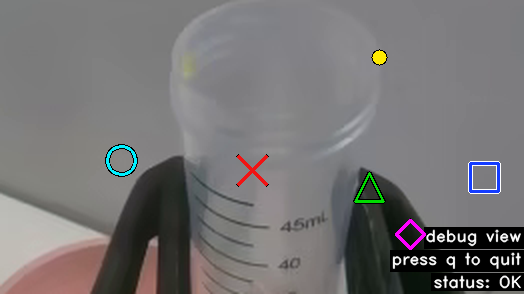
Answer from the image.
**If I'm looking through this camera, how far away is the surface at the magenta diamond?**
About 10.4 centimeters.

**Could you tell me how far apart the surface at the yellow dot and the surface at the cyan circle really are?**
About 12.9 centimeters.

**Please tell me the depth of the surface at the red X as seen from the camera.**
About 10.6 centimeters.

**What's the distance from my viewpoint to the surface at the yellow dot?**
About 27.9 centimeters.

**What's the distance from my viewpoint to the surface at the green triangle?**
About 11.6 centimeters.

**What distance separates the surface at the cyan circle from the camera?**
About 31.2 centimeters.

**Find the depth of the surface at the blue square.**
About 32.3 centimeters.

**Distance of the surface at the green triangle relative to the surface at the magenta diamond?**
About 1.5 centimeters.

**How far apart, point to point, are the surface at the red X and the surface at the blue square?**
About 24.4 centimeters.

